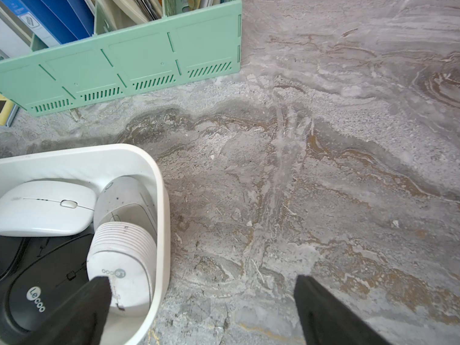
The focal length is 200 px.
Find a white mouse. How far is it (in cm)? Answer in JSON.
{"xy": [42, 207], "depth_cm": 22.4}
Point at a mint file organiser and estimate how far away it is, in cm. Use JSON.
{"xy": [178, 49], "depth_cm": 24.9}
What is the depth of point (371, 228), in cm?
20.7
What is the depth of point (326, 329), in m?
0.07
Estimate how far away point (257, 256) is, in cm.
21.4
